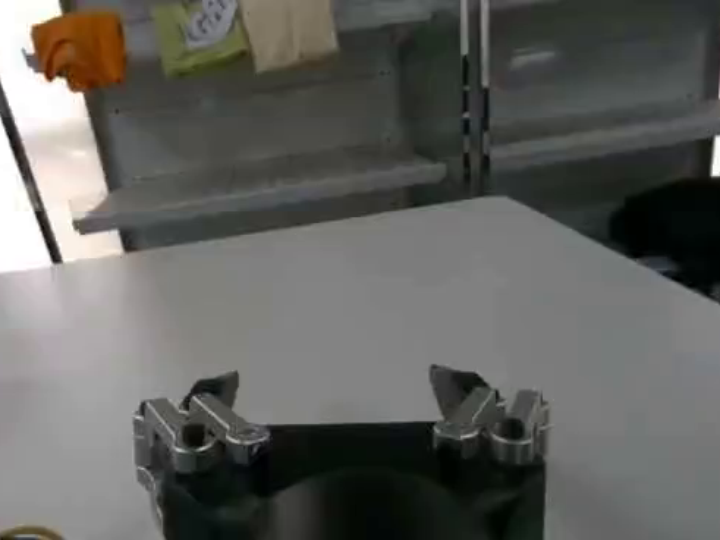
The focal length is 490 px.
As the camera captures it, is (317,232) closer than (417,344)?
No

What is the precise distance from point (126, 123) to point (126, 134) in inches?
1.17

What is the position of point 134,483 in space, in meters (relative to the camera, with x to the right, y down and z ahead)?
(-0.121, 0.114, 0.248)

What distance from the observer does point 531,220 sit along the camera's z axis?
57.3cm

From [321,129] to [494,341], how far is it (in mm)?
1264

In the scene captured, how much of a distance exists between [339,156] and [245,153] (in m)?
0.30

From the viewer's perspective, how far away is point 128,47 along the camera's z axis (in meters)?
1.03

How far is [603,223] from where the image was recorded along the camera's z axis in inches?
68.47

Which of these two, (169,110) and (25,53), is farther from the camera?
(169,110)

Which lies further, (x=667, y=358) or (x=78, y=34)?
(x=78, y=34)

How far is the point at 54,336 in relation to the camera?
41.8 centimetres

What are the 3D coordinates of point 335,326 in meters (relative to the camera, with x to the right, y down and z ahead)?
(-0.021, 0.045, 0.387)

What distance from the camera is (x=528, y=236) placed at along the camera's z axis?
0.53 meters

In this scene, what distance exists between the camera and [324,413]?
290 millimetres

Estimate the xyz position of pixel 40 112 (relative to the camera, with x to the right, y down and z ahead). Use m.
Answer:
(-1.066, -0.526, 1.543)

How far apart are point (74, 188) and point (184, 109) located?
559 mm

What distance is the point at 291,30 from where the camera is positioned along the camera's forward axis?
105.3cm

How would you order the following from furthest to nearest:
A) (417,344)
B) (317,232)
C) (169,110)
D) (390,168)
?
(169,110) > (390,168) > (317,232) > (417,344)

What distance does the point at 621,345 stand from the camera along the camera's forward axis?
32.7 centimetres

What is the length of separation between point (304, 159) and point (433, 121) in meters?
0.40

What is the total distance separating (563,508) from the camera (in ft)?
0.71

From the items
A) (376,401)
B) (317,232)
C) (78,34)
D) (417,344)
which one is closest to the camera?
(376,401)

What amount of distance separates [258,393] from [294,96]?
1290 mm
